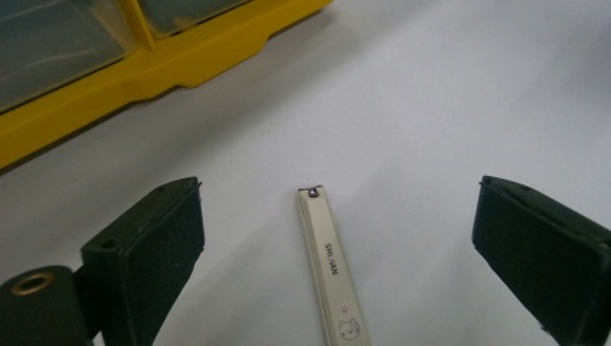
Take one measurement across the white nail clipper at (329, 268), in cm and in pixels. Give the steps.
Real size ≈ 1.3 cm
Edges: (313, 272), (346, 264)
Size in pixels = sqrt((346 - 313)^2 + (272 - 264)^2) = 34 px
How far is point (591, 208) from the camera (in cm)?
14.9
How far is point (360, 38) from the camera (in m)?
0.21
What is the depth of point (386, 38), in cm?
21.2
